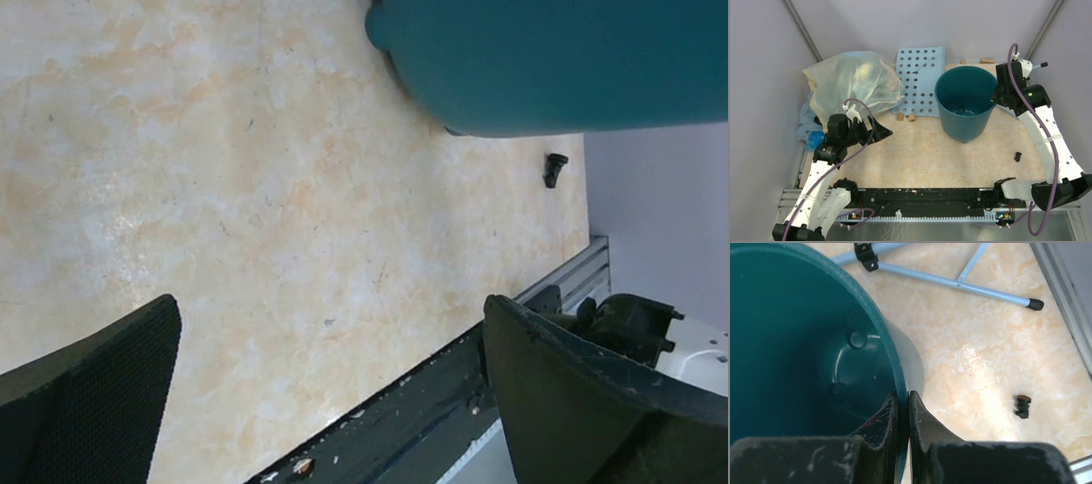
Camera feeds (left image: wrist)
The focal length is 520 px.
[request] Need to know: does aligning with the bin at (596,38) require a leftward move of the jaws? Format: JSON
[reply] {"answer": false}
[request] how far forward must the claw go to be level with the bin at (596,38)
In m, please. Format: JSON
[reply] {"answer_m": 0.201}
